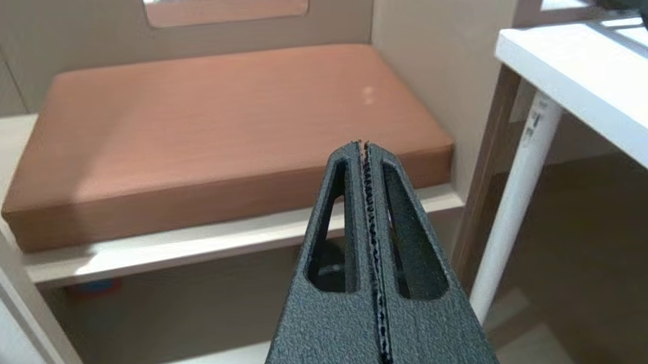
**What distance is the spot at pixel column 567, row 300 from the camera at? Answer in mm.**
1101

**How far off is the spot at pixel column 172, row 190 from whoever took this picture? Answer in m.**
0.651

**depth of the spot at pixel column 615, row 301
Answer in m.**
1.102

